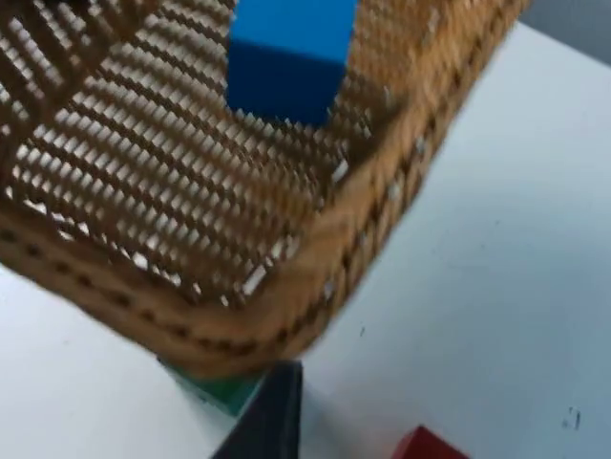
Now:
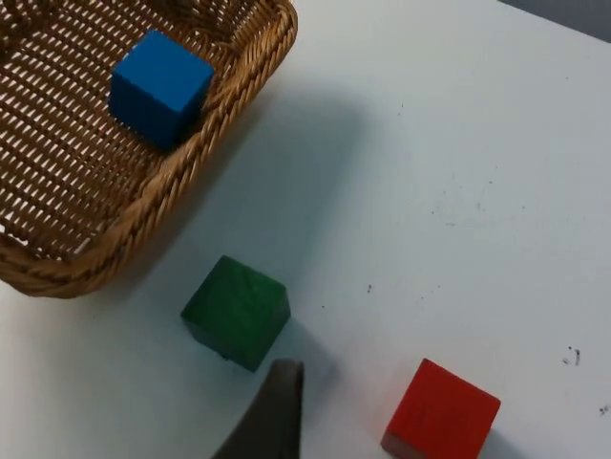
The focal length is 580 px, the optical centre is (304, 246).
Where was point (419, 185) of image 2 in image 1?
[422, 220]
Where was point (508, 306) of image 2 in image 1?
[508, 362]
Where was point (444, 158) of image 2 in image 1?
[450, 190]
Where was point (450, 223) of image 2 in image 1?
[452, 264]
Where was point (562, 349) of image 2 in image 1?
[562, 411]
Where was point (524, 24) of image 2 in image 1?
[544, 46]
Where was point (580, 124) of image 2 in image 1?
[596, 164]
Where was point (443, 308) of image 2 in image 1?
[439, 359]
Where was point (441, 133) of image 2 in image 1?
[449, 162]
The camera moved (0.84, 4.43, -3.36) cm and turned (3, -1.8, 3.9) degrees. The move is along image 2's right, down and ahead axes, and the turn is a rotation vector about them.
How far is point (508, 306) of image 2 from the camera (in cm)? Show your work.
Match in image 1: (508, 362)
Lens distortion: small
Corrected for the turn = (508, 362) rotated by (-3, 1.8, -3.9) degrees = (540, 380)
Disparity in y = 380 - 306 = 74 px
Pixels from centre = 380 - 246 = 134 px
Depth = (focal length * move down - pixels from centre * move ahead) / disparity = (580 * 4.43 - 134 * (-3.36)) / 74 = (2569.4 - (-450.24)) / 74 = 3019.64 / 74 = 40.8 cm
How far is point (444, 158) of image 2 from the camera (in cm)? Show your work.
Match in image 1: (450, 190)
Lens distortion: small
Corrected for the turn = (450, 190) rotated by (-3, 1.8, -3.9) degrees = (466, 210)
Disparity in y = 210 - 158 = 52 px
Pixels from centre = 210 - 246 = -36 px
Depth = (focal length * move down - pixels from centre * move ahead) / disparity = (580 * 4.43 - (-36) * (-3.36)) / 52 = (2569.4 - 120.96) / 52 = 2448.44 / 52 = 47.1 cm
